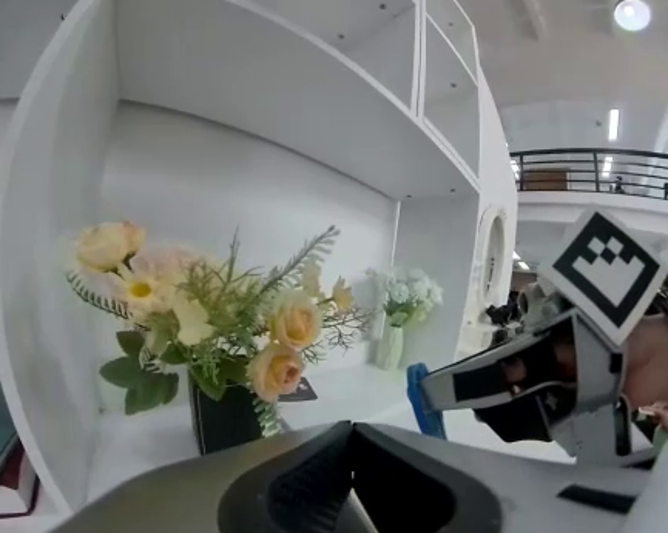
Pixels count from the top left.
### The spot at pixel (432,316) or the spot at pixel (389,395), which one's closer? Reply in plain English.
Of the spot at pixel (389,395) and the spot at pixel (432,316), the shallower in depth is the spot at pixel (389,395).

### The spot at pixel (533,228) or the spot at pixel (165,278), which one's closer? Reply in plain English.
Of the spot at pixel (165,278) and the spot at pixel (533,228), the shallower in depth is the spot at pixel (165,278).

### The spot at pixel (239,156) or the spot at pixel (412,455), which one's closer? Reply in plain English.
Of the spot at pixel (412,455) and the spot at pixel (239,156), the shallower in depth is the spot at pixel (412,455).

